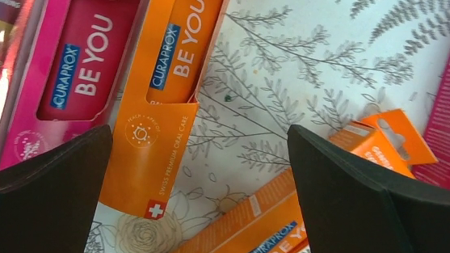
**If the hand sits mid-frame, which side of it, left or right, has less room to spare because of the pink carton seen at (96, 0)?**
Left.

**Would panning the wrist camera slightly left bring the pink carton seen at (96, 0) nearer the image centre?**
Yes.

